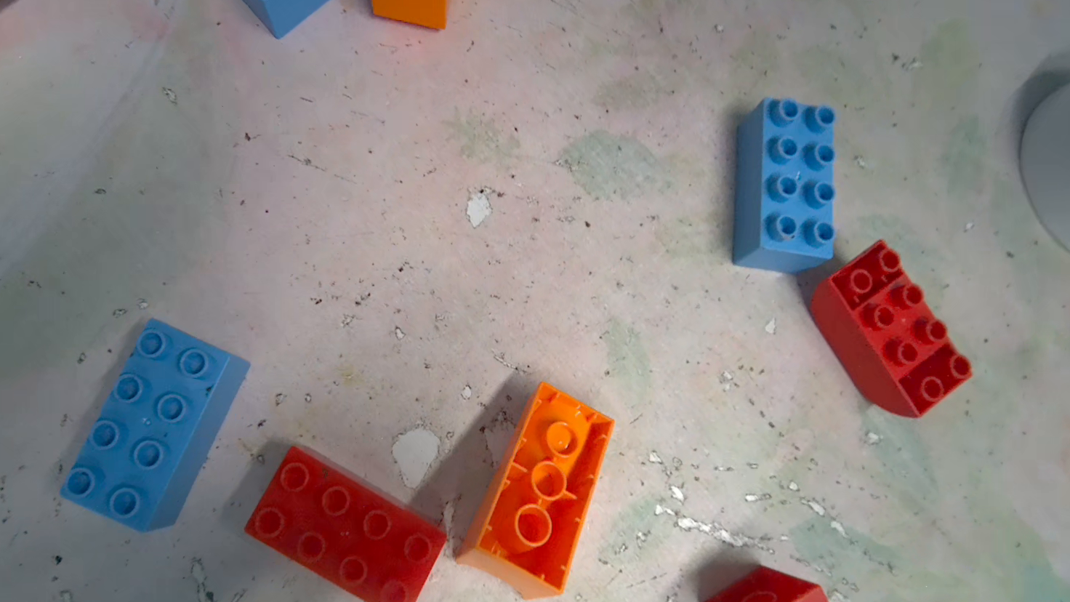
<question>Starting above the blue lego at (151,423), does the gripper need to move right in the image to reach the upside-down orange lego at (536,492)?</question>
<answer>yes</answer>
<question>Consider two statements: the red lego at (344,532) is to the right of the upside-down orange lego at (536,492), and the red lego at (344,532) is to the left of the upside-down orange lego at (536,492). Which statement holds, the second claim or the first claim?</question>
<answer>the second claim</answer>
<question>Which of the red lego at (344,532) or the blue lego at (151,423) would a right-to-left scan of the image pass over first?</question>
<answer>the red lego</answer>
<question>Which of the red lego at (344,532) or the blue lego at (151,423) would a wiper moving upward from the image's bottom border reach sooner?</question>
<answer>the red lego</answer>
